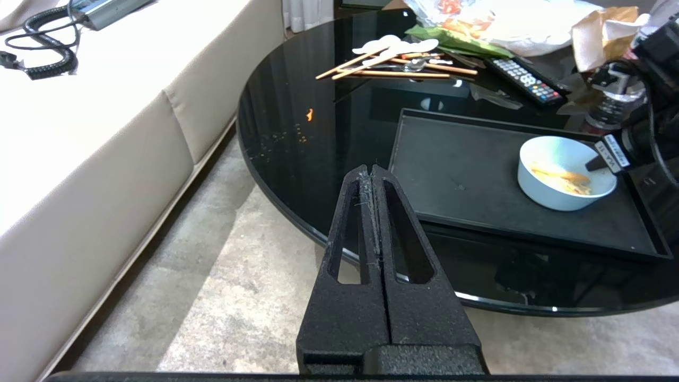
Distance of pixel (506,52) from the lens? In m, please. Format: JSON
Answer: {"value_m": 0.777}
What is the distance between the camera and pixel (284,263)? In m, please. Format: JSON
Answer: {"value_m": 0.972}
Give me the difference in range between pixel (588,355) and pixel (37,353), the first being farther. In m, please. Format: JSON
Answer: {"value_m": 0.154}
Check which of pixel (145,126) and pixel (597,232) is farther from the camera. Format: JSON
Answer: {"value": "pixel (145,126)"}
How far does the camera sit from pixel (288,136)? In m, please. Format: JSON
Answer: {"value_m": 0.632}
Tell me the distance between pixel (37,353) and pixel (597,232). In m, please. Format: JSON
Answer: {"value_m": 0.934}
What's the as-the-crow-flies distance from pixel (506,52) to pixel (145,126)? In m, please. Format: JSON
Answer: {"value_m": 0.830}
